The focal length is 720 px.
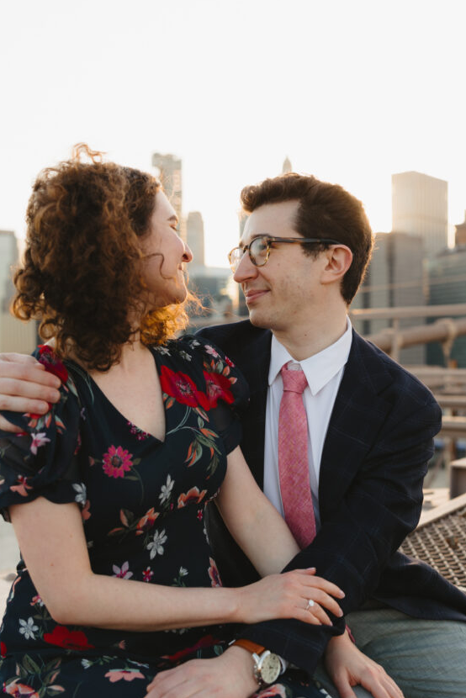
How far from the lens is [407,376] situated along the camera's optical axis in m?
1.96

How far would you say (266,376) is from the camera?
2.04 metres

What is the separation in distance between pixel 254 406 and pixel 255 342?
30 cm

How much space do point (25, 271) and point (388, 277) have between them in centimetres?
7541

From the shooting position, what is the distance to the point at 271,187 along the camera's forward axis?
223 cm

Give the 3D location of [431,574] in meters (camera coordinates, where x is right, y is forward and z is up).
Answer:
(0.51, 1.84, -0.59)

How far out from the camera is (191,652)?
4.81 ft

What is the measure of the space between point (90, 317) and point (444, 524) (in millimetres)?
2222

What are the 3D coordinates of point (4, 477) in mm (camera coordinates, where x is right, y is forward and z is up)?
(-398, 1244, -223)

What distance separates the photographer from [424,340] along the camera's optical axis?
9.77 metres

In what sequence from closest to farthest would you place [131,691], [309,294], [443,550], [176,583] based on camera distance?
1. [131,691]
2. [176,583]
3. [309,294]
4. [443,550]

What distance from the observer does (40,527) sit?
1251 mm

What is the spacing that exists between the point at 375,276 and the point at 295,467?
73343 mm

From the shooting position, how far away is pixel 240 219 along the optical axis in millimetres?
2424

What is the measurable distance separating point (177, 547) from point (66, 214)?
0.72m

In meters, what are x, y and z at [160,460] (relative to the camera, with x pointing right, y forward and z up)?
(-0.15, 1.43, -0.22)

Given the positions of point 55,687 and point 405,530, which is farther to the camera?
point 405,530

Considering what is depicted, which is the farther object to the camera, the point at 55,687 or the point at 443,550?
the point at 443,550

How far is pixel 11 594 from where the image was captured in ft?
4.75

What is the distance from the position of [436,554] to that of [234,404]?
4.55 ft

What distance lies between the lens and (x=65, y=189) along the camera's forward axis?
1.42 m

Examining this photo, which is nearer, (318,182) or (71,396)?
(71,396)

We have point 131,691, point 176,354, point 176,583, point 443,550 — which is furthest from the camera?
point 443,550
